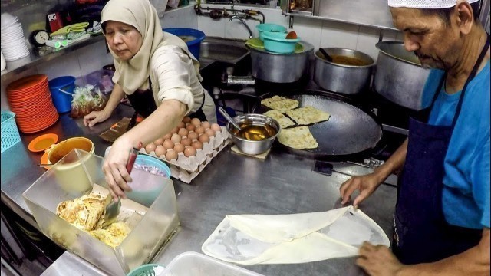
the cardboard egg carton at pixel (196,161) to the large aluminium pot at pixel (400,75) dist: 1.15 m
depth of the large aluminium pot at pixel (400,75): 2.09 m
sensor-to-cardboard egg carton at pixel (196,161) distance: 1.58 m
